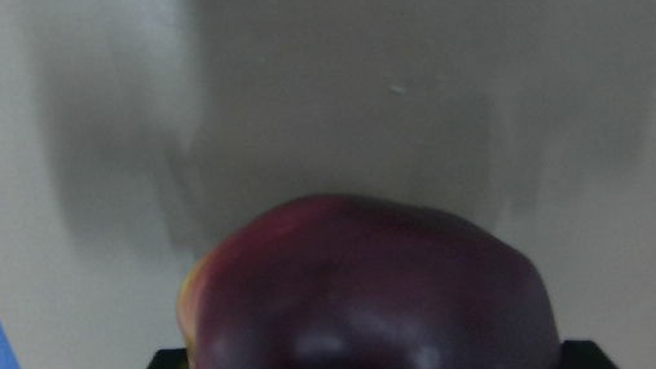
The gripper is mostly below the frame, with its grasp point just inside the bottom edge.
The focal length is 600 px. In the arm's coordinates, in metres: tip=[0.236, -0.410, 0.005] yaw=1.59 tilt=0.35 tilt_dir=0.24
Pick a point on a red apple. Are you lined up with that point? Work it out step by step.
Red apple: at (351, 321)
Going straight down, the gripper lands at: (365, 329)
Gap right in the image ≈ -0.008 m
Gap up in the image ≈ 0.033 m
Image right, in the arm's axes = (cos(yaw), sin(yaw)) = (cos(1.59), sin(1.59)) = (-0.019, 1.000)
Image up, in the arm's axes = (-sin(yaw), cos(yaw)) = (-1.000, -0.019)
Move = gap right * image right + gap up * image up = -0.008 * (-0.019, 1.000) + 0.033 * (-1.000, -0.019) = (-0.033, -0.009) m
Goal = tip + move = (0.236, -0.410) + (-0.033, -0.009) = (0.203, -0.419) m
Distance to move = sqrt((-0.033)^2 + (-0.009)^2) = 0.034 m
Lined up (within 0.02 m)? 0.034 >= 0.02, so no
